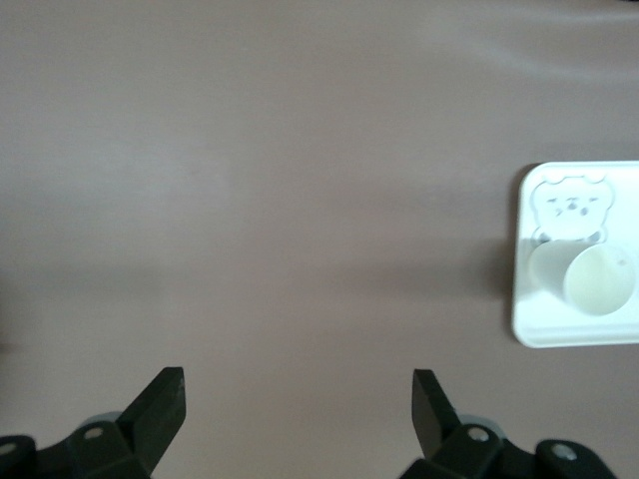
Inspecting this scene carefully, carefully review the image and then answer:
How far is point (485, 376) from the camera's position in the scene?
48.1 centimetres

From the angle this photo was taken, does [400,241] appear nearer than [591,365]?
Yes

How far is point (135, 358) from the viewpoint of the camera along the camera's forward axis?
45.1 cm

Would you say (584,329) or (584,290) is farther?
(584,329)

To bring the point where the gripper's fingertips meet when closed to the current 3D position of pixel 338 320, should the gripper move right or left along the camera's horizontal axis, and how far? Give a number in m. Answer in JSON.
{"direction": "right", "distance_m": 0.030}

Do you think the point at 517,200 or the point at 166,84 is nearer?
the point at 166,84

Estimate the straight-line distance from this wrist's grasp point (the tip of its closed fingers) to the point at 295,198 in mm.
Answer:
295

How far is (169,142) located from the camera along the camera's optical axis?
419 mm

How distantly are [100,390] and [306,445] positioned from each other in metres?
0.256

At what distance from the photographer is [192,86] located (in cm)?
41.3

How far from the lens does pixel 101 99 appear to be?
1.343ft

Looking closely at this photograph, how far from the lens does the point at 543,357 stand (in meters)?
0.482

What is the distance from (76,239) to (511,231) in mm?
500

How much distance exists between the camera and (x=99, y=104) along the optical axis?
410 mm

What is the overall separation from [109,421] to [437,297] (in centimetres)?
40.3

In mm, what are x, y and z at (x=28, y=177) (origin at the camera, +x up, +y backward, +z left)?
(72, -416, 319)

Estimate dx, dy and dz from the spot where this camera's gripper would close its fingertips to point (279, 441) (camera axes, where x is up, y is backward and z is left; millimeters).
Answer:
(-183, -312, 44)

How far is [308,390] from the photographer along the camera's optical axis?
1.539 ft

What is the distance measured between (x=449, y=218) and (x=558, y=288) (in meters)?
0.135

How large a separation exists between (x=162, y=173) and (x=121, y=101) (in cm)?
8.6

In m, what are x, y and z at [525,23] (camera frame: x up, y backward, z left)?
(0.244, -0.423, -0.224)

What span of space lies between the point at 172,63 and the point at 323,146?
183 millimetres

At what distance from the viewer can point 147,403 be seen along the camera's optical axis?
0.122m

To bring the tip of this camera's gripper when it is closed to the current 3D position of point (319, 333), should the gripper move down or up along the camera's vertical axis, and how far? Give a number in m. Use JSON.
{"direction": "down", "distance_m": 0.045}

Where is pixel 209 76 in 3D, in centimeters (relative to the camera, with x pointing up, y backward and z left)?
(18.0, -41.2, 12.2)
